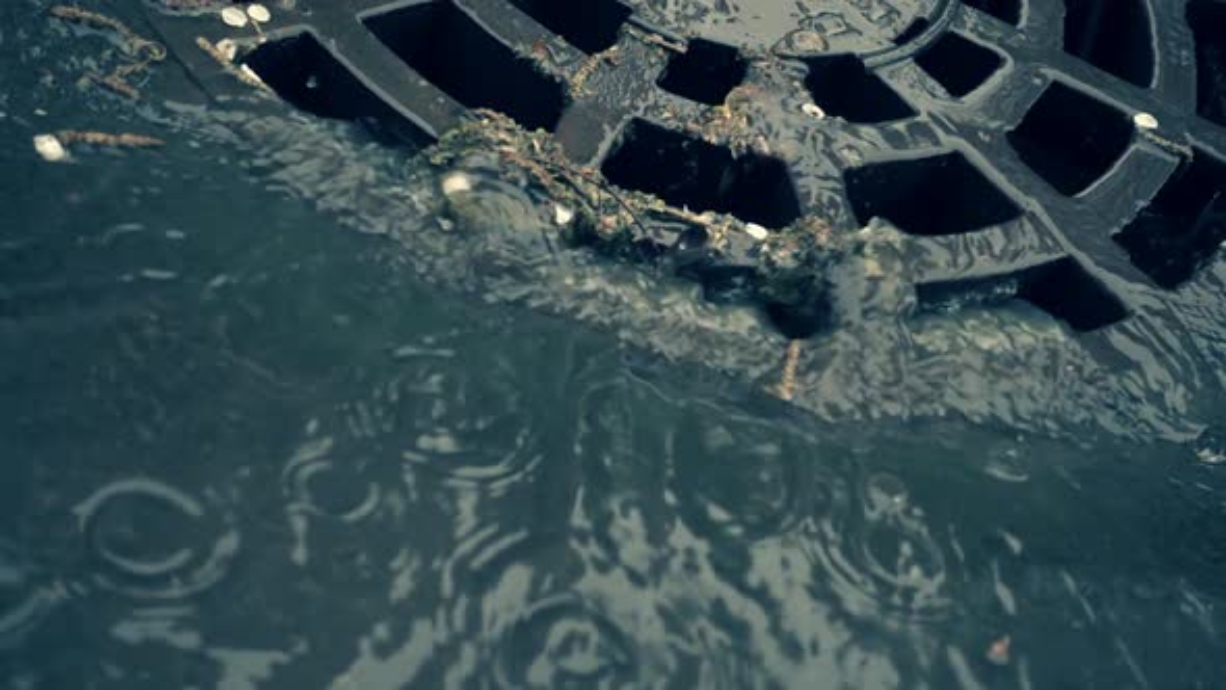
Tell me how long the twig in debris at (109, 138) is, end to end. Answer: 4.3 cm.
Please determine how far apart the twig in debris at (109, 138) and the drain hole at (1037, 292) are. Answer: 39.6 cm.
